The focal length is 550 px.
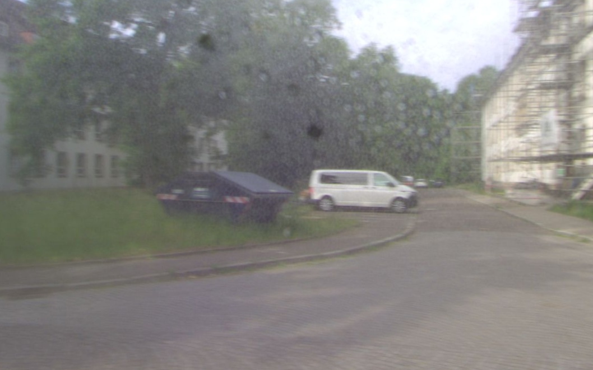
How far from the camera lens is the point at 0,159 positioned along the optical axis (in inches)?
1620

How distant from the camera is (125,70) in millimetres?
35152

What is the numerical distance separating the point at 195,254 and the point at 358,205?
15730 millimetres

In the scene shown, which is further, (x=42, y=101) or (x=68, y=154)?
(x=68, y=154)

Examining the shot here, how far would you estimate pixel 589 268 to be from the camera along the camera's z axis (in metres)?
9.89

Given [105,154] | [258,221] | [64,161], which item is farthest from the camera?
[105,154]

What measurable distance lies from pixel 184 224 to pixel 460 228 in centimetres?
943

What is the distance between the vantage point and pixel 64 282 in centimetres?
858

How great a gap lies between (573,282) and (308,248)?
18.5 ft

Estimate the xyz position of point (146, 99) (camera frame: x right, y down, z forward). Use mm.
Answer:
(-8012, -4367, 28777)

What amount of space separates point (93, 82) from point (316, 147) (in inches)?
633

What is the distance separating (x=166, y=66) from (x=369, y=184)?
12.4 meters

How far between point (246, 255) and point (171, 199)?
4.18 metres

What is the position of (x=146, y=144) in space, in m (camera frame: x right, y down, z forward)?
(-8.22, -2.15, 29.50)

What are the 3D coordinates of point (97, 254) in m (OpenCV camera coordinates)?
(-3.89, 1.31, 10.55)

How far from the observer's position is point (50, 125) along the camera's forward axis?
27.8 meters

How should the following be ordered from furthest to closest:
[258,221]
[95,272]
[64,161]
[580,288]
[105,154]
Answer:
[105,154] → [64,161] → [258,221] → [95,272] → [580,288]

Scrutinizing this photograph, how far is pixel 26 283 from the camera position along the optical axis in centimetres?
848

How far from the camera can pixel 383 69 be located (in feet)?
176

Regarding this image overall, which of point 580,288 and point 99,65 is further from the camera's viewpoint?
point 99,65

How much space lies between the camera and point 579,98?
32522 millimetres

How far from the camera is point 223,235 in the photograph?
12.5 metres
